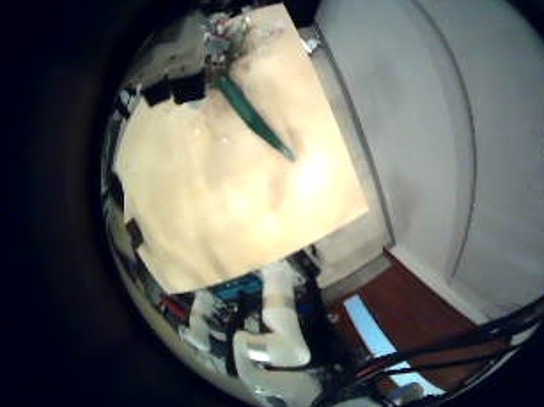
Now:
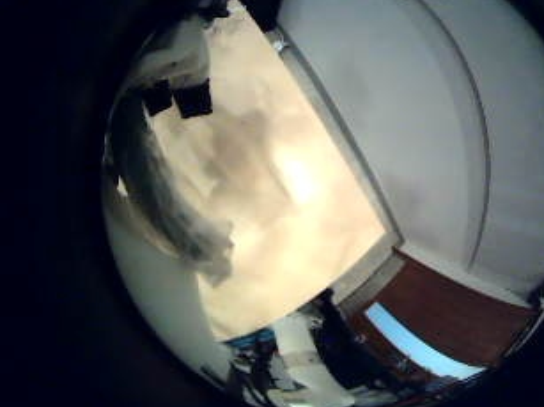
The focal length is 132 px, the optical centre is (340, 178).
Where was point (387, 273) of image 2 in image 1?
[373, 270]
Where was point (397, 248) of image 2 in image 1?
[387, 249]
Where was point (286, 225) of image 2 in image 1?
[302, 184]
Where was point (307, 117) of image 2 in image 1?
[328, 120]
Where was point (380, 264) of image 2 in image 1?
[368, 261]
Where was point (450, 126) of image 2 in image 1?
[446, 142]
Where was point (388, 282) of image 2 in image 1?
[372, 279]
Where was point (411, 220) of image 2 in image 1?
[405, 224]
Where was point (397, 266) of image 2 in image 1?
[384, 266]
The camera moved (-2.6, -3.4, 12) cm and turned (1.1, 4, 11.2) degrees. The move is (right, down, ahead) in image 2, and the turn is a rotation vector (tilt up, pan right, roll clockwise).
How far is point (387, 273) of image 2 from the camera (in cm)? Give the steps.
Same point in image 1: (373, 270)
Lens distortion: too large to triangulate
Depth by eye ≈ 127.7 cm
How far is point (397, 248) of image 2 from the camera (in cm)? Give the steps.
Same point in image 1: (387, 249)
Lens distortion: too large to triangulate
Depth by eye ≈ 137.4 cm
